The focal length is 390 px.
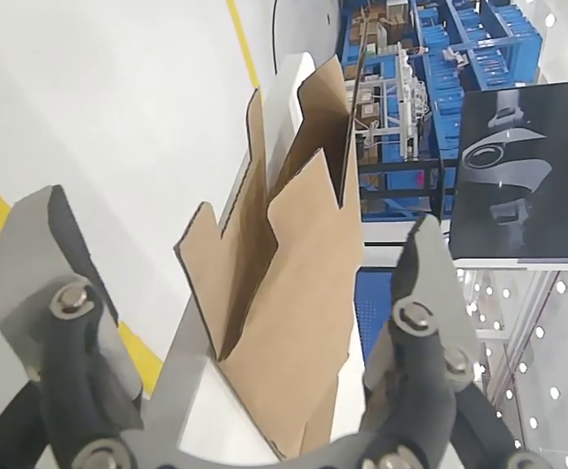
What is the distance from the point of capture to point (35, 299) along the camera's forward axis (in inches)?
3.32

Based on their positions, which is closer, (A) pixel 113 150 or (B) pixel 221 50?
(A) pixel 113 150

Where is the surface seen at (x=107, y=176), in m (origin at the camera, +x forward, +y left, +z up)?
(0.918, 0.434, 0.141)

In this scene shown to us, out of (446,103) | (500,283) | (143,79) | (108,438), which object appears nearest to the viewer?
(108,438)

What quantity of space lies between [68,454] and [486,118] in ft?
8.24

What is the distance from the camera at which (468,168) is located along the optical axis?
2442mm

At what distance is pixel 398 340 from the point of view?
8.7cm

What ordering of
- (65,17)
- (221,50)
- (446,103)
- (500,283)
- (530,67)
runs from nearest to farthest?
1. (65,17)
2. (221,50)
3. (446,103)
4. (530,67)
5. (500,283)

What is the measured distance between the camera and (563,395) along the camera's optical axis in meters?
5.77

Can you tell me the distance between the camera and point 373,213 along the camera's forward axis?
3.63 meters

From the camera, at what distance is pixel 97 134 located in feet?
2.90

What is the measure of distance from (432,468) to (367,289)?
4212mm

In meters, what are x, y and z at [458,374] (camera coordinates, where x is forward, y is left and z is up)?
(0.082, -0.035, -0.028)

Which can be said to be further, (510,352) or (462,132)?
(510,352)

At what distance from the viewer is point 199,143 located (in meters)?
1.39

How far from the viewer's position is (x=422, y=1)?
5.29m

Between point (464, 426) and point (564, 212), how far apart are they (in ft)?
9.97

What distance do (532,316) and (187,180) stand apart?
20.132ft

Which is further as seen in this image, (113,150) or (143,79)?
(143,79)

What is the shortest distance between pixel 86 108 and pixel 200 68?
25.56 inches

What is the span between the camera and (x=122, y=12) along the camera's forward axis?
0.96 metres

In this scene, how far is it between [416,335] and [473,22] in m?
5.62

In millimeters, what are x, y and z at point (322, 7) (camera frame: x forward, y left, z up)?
(3911, -404, 2341)
